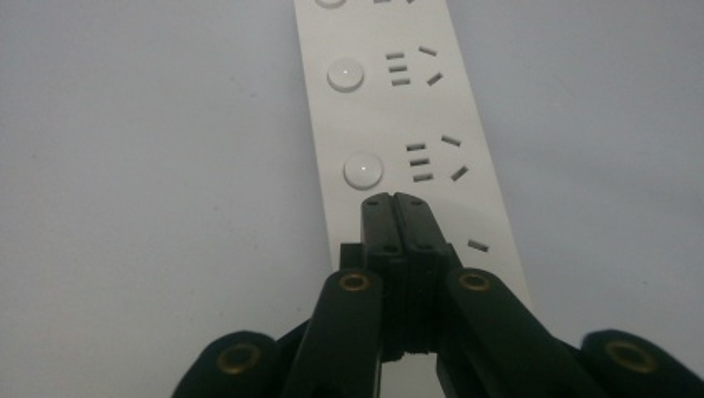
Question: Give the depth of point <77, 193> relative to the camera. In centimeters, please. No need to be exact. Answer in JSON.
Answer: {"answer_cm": 17}

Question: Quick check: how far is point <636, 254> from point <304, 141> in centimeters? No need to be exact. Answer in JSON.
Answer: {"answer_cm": 17}

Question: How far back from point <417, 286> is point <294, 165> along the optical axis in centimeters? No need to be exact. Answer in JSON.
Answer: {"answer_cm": 10}

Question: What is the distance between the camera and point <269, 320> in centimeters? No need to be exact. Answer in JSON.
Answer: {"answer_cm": 16}

